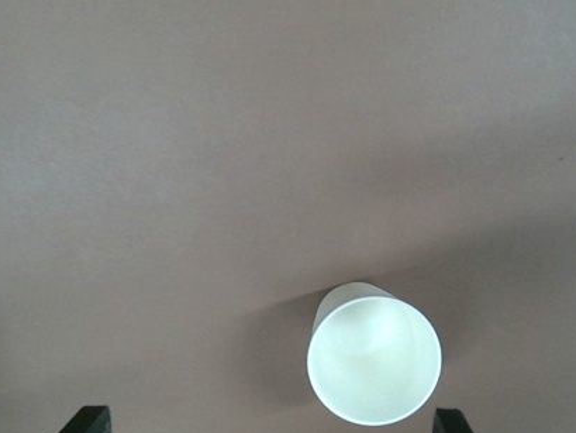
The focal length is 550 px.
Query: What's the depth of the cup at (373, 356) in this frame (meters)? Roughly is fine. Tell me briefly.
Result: From where the picture was taken, the cup at (373, 356) is about 0.38 meters away.
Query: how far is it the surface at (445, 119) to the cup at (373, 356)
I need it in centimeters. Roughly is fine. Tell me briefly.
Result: The straight-line distance between the surface at (445, 119) and the cup at (373, 356) is 17 centimeters.
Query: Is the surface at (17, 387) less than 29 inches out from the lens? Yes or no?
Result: Yes
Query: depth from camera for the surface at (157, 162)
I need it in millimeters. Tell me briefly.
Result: Measured from the camera, the surface at (157, 162) is 376 millimeters away.
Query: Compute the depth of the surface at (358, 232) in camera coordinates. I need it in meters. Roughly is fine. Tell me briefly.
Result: From the lens, the surface at (358, 232) is about 0.38 meters away.
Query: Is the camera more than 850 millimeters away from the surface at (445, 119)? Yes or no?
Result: No
